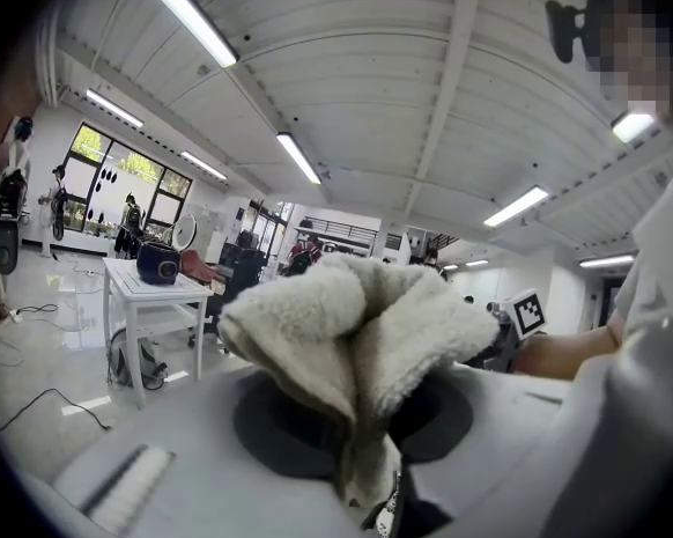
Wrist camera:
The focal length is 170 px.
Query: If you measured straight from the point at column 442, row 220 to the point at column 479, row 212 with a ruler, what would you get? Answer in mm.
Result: 949mm
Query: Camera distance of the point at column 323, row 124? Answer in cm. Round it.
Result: 183cm
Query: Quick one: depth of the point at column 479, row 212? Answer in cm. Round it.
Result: 260cm
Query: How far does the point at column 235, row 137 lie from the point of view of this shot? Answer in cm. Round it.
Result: 235cm
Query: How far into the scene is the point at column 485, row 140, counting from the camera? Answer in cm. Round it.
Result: 122cm
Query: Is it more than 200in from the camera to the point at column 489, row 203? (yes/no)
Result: no
